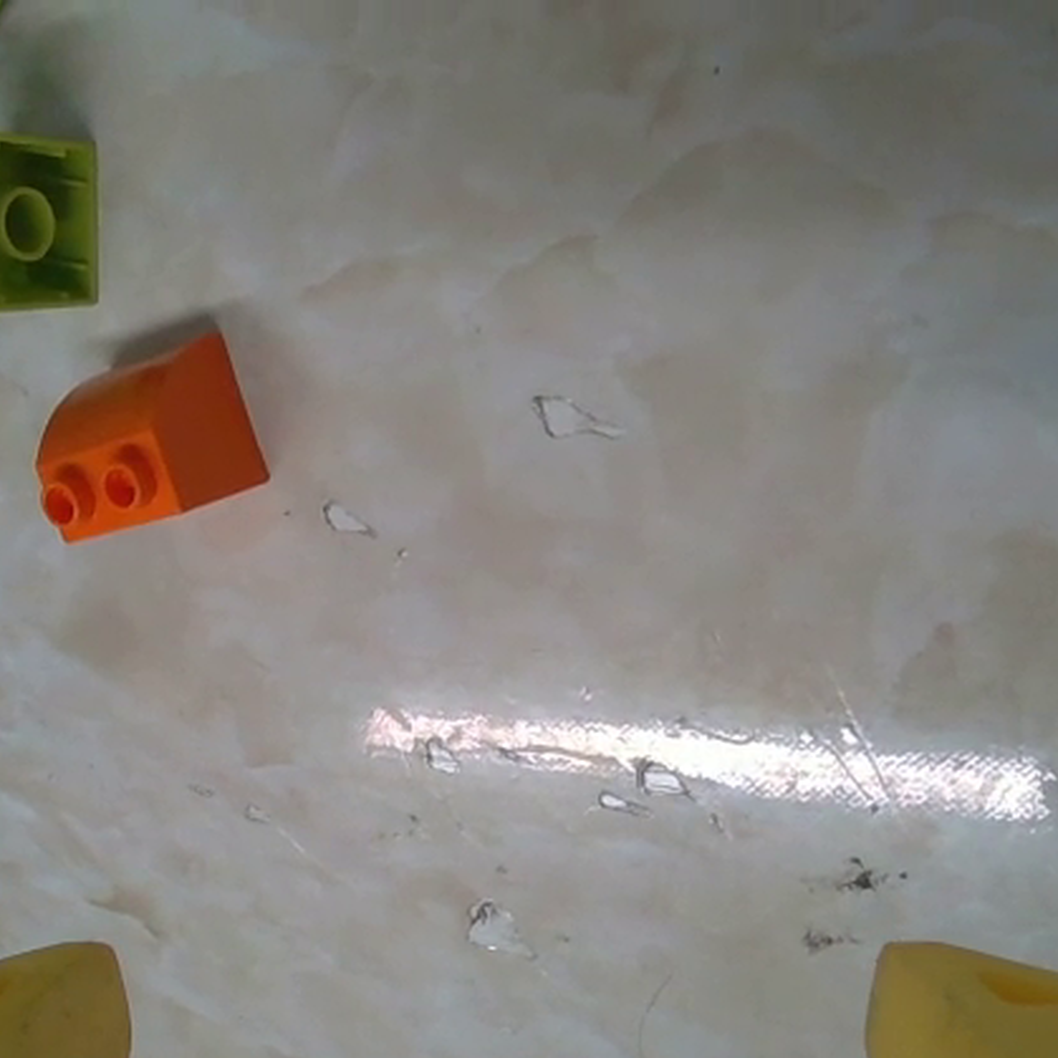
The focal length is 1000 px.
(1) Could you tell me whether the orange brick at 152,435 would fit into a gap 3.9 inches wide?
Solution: Yes
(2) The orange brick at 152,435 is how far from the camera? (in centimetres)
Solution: Approx. 17.9 centimetres
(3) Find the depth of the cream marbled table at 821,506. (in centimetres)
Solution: Approx. 16.7 centimetres
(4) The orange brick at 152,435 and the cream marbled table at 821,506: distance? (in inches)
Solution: Approx. 4.7 inches
